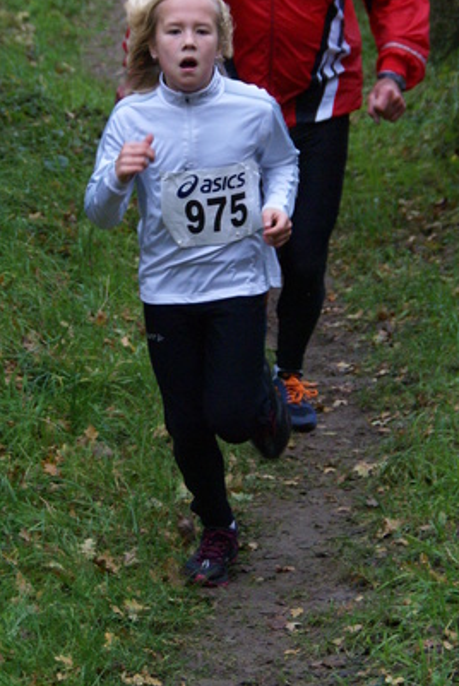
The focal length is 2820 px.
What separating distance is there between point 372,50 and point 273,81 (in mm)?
14663

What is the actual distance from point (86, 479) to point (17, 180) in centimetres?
523

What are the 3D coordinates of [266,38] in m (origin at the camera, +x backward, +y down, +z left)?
(-10.91, -1.18, -0.14)

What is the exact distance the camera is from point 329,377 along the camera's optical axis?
45.6ft

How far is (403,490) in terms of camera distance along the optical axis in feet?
35.2

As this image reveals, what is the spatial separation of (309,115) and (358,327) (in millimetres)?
3977

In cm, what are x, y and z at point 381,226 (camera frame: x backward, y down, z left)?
(-1770, -73, -95)

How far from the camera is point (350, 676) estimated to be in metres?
8.40

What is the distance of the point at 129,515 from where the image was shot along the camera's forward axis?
1049 cm

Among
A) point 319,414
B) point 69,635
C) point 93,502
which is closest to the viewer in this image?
point 69,635

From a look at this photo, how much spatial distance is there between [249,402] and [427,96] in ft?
43.9

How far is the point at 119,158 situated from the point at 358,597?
6.24 ft

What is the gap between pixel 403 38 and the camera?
1081cm

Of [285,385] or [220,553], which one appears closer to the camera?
[220,553]

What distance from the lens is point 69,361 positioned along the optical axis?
1234 centimetres

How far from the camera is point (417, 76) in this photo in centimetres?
1094

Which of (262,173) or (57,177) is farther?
(57,177)

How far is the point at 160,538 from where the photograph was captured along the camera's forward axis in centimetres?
1036

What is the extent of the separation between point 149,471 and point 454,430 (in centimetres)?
123

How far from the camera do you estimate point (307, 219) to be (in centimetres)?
1128

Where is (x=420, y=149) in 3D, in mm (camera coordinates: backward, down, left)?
(-20283, -1392, -1374)

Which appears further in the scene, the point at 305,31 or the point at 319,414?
the point at 319,414

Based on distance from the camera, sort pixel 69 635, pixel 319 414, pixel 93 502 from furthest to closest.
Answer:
pixel 319 414 > pixel 93 502 > pixel 69 635
